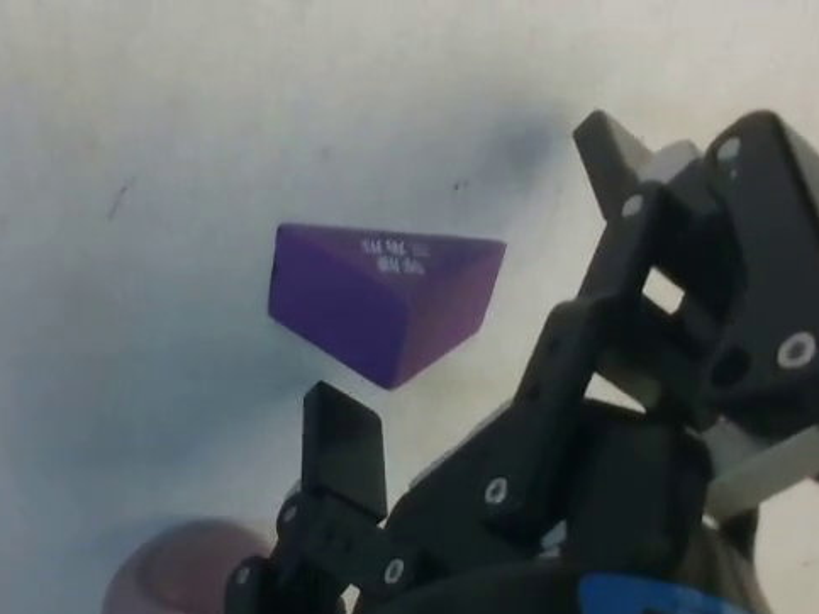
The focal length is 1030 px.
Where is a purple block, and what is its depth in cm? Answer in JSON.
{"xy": [385, 301], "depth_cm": 23.8}
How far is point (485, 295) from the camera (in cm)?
26.8
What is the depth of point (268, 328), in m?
0.28
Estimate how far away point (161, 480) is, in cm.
31.2
